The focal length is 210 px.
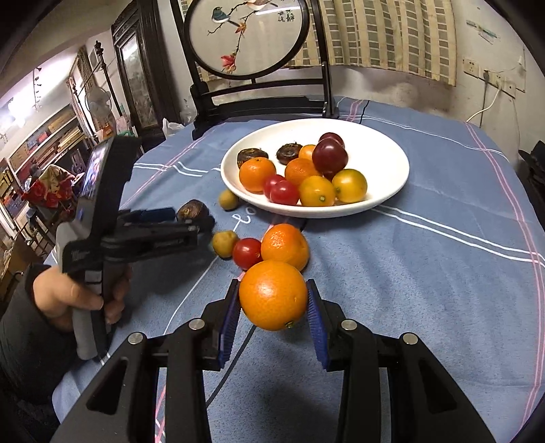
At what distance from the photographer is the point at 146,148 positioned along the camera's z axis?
160.6cm

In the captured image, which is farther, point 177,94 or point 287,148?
point 177,94

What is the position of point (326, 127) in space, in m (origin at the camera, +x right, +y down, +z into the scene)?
(0.095, -0.187, 0.334)

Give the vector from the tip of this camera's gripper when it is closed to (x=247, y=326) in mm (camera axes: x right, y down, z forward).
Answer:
(-22, 40, 27)

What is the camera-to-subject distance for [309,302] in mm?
107

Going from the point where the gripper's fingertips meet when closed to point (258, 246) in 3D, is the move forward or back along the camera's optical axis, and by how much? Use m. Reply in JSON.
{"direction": "forward", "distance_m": 0.054}

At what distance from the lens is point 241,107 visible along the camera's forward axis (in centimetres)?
45.6

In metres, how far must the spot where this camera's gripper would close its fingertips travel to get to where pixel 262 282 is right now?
0.029

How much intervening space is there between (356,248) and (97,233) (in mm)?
221

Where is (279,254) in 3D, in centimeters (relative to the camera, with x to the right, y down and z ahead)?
(0.4, 1.8, 16.5)

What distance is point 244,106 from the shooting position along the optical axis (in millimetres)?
452

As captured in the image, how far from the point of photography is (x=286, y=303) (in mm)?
99

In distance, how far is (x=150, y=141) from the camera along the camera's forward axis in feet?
4.968

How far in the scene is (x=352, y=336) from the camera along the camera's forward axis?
6.9cm

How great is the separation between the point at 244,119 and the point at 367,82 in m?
0.740

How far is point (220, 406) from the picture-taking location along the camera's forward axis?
0.111m

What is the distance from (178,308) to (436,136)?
54.6 centimetres

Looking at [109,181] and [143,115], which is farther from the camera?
[143,115]

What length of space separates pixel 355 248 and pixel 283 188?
8.8 centimetres

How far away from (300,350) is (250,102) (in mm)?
508

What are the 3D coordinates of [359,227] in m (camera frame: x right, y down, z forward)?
(0.088, -0.005, 0.204)

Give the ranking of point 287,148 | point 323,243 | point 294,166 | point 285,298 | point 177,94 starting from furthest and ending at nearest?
1. point 177,94
2. point 287,148
3. point 294,166
4. point 323,243
5. point 285,298

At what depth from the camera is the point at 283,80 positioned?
1.193ft

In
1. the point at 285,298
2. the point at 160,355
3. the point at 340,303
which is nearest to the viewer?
the point at 160,355

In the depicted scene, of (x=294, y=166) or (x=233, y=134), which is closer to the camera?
(x=294, y=166)

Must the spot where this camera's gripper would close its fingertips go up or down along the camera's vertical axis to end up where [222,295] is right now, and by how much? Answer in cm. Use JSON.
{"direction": "down", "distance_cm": 2.1}

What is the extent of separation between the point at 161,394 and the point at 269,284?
14.2 centimetres
